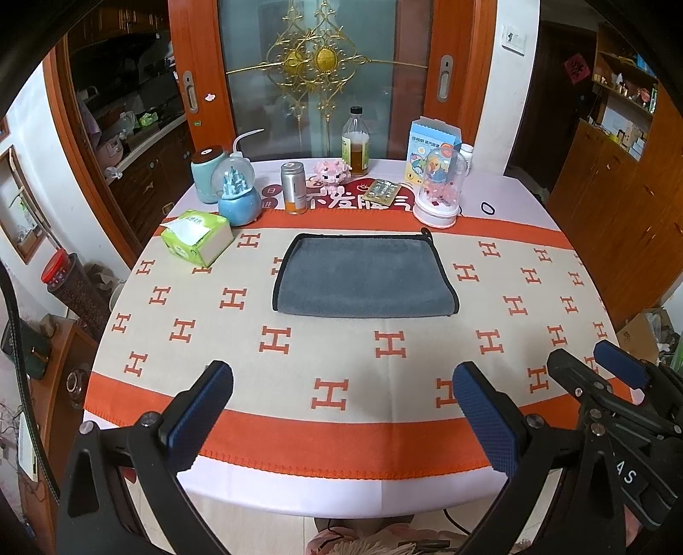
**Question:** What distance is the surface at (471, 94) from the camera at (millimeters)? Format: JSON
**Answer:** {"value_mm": 558}

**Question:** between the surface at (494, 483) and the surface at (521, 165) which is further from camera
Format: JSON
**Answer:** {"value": "surface at (521, 165)"}

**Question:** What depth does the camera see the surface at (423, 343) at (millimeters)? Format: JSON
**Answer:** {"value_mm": 381}

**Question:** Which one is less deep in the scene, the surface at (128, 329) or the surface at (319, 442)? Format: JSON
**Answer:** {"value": "surface at (319, 442)"}

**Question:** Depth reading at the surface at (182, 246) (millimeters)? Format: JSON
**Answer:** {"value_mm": 441}

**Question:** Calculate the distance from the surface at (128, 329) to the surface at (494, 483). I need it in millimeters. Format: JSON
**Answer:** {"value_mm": 670}

